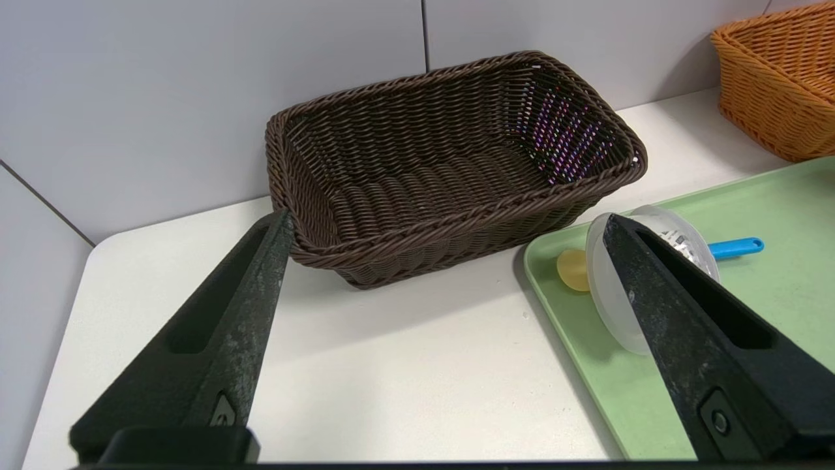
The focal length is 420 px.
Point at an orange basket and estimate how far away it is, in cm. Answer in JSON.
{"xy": [775, 47], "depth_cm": 49.7}
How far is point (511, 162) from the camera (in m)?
0.469
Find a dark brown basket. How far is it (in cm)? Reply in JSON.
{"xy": [447, 162], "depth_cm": 47.9}
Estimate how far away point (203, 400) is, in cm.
6.7
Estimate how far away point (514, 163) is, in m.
0.469
